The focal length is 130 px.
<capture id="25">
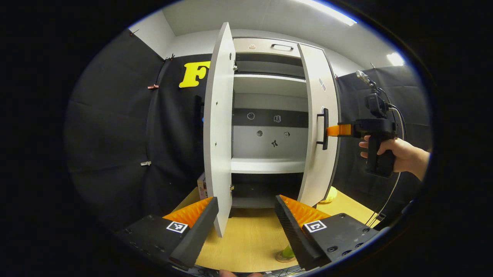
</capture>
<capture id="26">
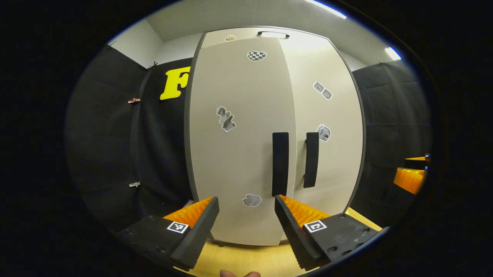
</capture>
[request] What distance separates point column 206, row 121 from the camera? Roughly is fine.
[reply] It's about 11 inches away.
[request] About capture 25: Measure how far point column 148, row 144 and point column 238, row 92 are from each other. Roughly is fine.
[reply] Estimated: 33 inches.
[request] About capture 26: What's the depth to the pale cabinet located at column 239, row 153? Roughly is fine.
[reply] The camera is 10 inches from the pale cabinet located at column 239, row 153.
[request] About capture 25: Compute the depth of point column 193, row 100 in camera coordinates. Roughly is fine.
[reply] It's 35 inches away.
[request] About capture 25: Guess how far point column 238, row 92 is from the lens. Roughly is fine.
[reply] About 29 inches.
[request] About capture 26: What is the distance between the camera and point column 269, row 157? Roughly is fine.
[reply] 10 inches or so.
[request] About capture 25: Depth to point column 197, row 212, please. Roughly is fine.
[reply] Roughly 4 inches from the viewpoint.
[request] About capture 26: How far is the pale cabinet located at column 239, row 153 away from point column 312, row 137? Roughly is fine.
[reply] Looks like 6 inches.
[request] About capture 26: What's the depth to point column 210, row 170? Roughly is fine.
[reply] Estimated at 11 inches.
